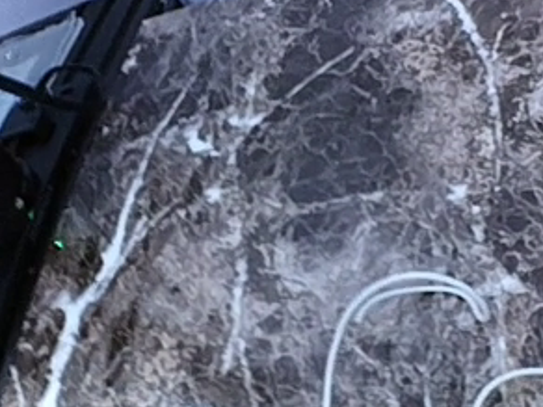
Prompt: Say the depth of point (32, 17). Roughly is fine.
Response: 20 inches

Prompt: I'm trying to tell which is farther from the camera, point (26, 333) or point (530, 110).
Response: point (26, 333)

Prompt: I'd like the distance from the camera to point (356, 326). Roughly is fine.
Response: 8 inches

Prompt: what's the gap in depth from point (302, 322) to point (125, 91)
Roughly is fine.
Response: 6 inches

Prompt: how far away is point (145, 396) from the camera in this shot
Roughly is fine.
Response: 9 inches

Prompt: What's the length of the vector from point (32, 17) to point (356, 326)? Roughly is fine.
Response: 16 inches

